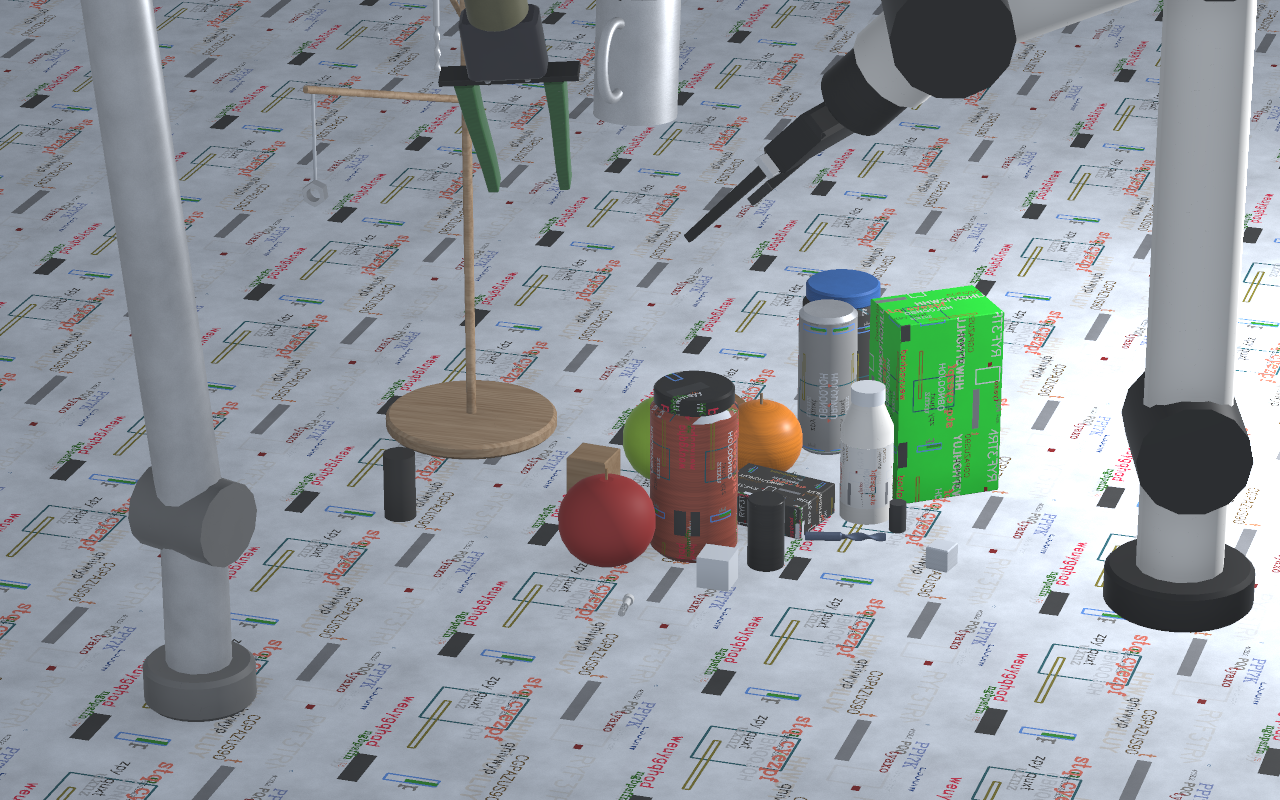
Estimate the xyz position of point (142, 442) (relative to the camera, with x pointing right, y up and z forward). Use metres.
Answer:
(-0.454, -0.039, 4.026)

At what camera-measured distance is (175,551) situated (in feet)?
11.41

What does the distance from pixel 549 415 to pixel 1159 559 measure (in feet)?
2.13

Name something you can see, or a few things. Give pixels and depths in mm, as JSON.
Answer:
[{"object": "can", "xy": [825, 372], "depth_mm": 3963}, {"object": "block", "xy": [941, 555], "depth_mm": 3766}]

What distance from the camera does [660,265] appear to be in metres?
4.43

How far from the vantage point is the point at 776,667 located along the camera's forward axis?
3605 millimetres

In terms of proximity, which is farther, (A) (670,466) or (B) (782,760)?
(A) (670,466)

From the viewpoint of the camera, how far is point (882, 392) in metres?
3.83

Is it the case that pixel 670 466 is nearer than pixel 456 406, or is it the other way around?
pixel 670 466

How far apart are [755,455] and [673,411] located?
19.7 centimetres

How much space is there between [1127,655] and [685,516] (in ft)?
1.32

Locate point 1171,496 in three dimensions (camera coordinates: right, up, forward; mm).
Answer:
(437, -79, 3623)

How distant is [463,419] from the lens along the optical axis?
403.9 cm

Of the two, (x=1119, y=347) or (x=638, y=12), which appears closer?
(x=638, y=12)

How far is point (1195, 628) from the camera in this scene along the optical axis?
365.9 cm

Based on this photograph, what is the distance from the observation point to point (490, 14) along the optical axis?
361.6 centimetres

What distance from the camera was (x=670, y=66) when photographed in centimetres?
389.1

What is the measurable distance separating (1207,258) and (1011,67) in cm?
146.3
